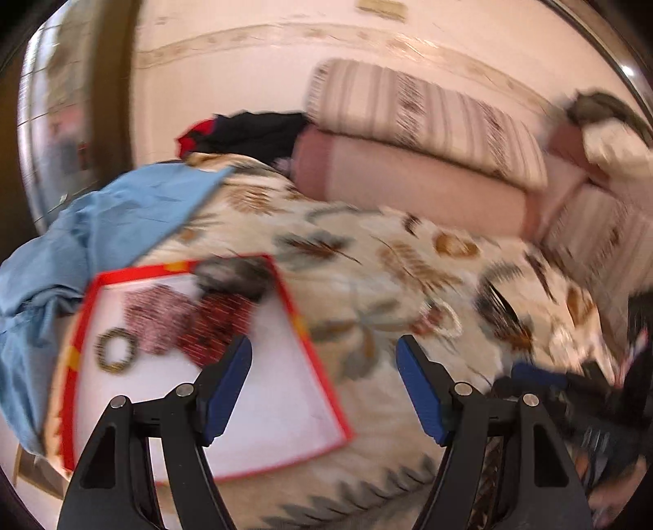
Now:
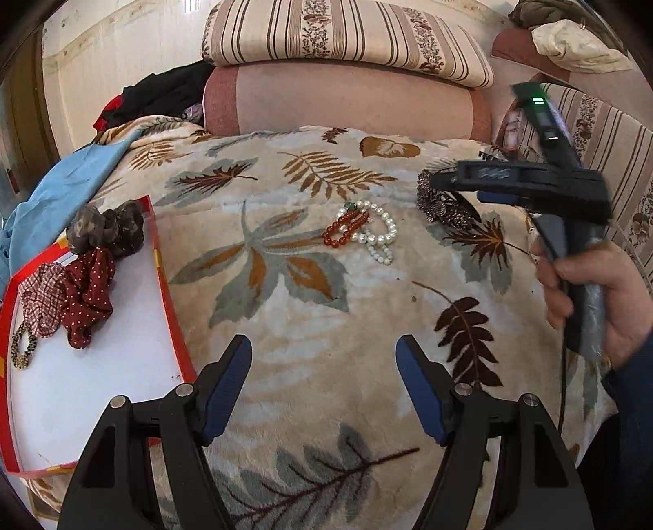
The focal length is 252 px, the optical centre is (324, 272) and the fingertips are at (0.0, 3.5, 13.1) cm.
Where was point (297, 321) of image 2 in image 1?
[397, 386]
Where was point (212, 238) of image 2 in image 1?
[330, 311]
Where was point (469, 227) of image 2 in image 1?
[509, 328]
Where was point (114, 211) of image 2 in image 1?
[250, 265]
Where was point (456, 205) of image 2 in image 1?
[503, 310]
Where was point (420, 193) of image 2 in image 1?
[479, 298]
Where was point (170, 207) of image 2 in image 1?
[283, 268]
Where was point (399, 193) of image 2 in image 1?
[463, 294]
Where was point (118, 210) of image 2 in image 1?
[251, 264]
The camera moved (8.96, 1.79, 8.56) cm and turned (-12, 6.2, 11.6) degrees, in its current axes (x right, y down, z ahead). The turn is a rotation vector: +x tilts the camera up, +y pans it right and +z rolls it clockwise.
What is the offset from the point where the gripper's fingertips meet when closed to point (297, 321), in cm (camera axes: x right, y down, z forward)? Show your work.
In image 1: (397, 386)
Lens distortion: too large to triangulate
Depth by eye ≈ 18.2 cm
Right of the camera = (x - centre x) × depth / focal length = (297 - 324) × 18.2 / 252 = -1.9 cm
Down from the camera = (y - centre y) × depth / focal length = (321 - 272) × 18.2 / 252 = 3.5 cm
Offset = (right, down, depth) - fingertips = (-1.9, 3.5, 18.2) - (0.0, 3.5, 13.1) = (-1.9, 0.0, 5.1) cm
Is that point where the fingertips would close? no
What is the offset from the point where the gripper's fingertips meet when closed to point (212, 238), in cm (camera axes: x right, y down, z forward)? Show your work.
In image 1: (330, 311)
Lens distortion: too large to triangulate
Depth by eye ≈ 23.5 cm
Right of the camera ≈ -11.4 cm
Down from the camera ≈ -3.5 cm
Offset = (right, down, depth) - fingertips = (-11.4, -3.5, 23.5) - (0.0, 3.5, 13.1) = (-11.4, -7.0, 10.4) cm
Is that point where the fingertips would close? no
